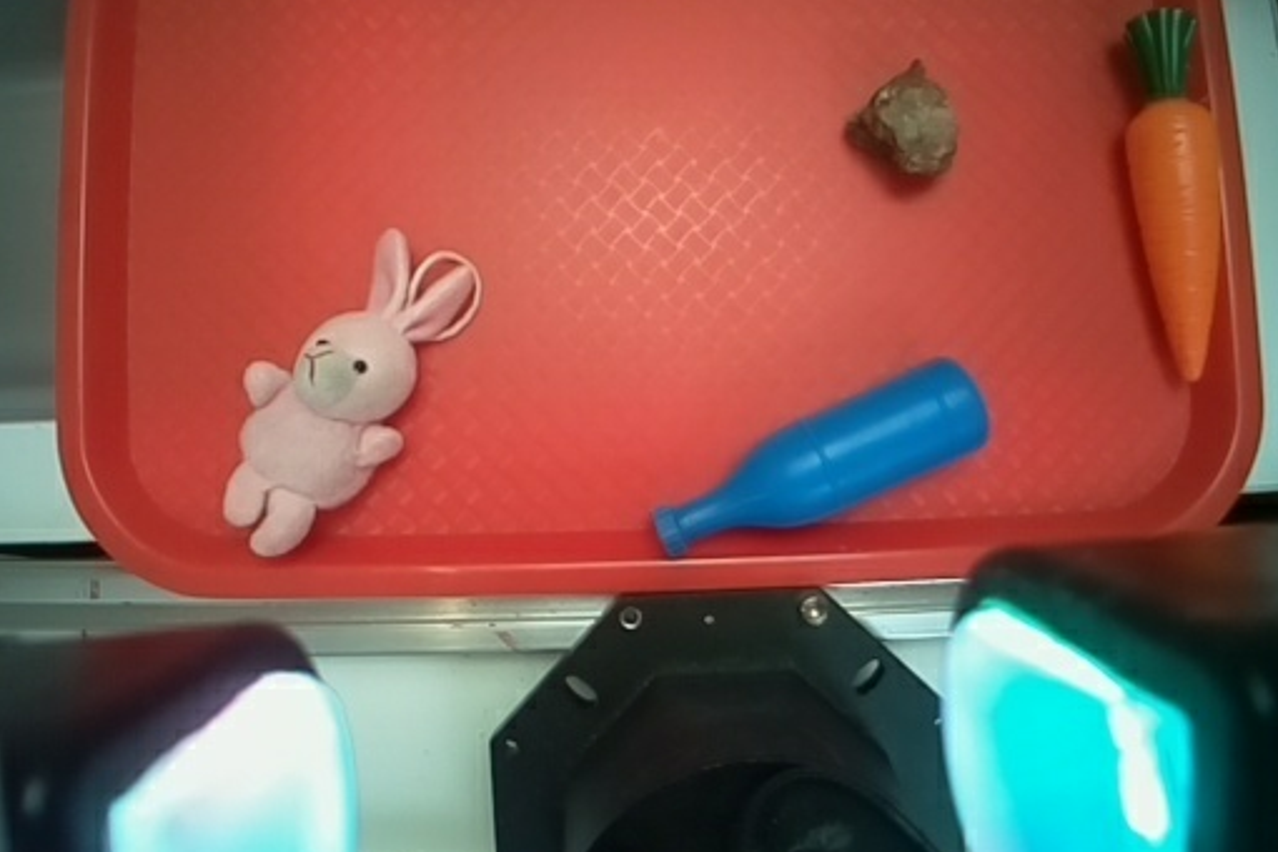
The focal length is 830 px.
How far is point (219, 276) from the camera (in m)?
0.284
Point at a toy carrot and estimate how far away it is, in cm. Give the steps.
Location: (1174, 224)
Endpoints: (1172, 8), (1172, 354)
Size in the image = 354 − 8 = 346 px
Physical size ≈ 11.9 cm
Distance from the camera = focal length × physical size / size in the image = 830 × 11.9 / 346 = 28.5 cm
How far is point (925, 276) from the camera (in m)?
0.286
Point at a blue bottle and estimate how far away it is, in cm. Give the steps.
Location: (828, 457)
Endpoints: (660, 543), (981, 394)
Size in the image = √((981 − 660)² + (543 − 394)²) = 354 px
Physical size ≈ 10.8 cm
Distance from the camera = focal length × physical size / size in the image = 830 × 10.8 / 354 = 25.3 cm
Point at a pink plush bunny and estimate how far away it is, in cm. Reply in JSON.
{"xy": [334, 402], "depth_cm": 25.9}
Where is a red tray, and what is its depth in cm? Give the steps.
Location: (109, 219)
Endpoints: (63, 182), (1244, 182)
Size in the image = 1244 − 63 = 1181 px
Physical size ≈ 40.7 cm
Distance from the camera = focal length × physical size / size in the image = 830 × 40.7 / 1181 = 28.6 cm
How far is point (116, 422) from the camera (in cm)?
27.5
